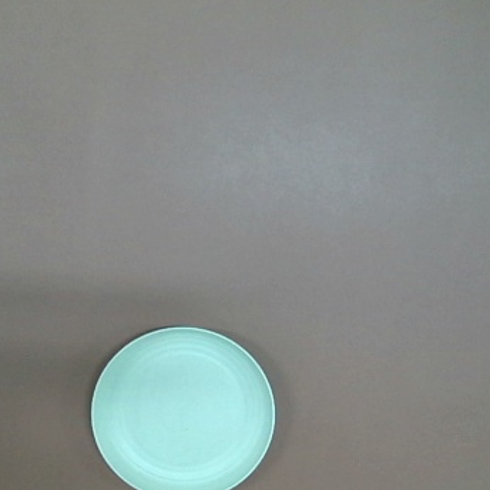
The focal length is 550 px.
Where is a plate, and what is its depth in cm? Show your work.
Pixel: (184, 400)
Edge pixels: (91, 414), (274, 414)
Size in pixels = 274 − 91 = 183 px
Real size ≈ 22.2 cm
Distance = focal length × real size ÷ size in pixels = 550 × 22.2 ÷ 183 = 66.7 cm
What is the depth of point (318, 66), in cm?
62.8
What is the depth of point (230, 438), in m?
0.69
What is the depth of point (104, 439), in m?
0.68
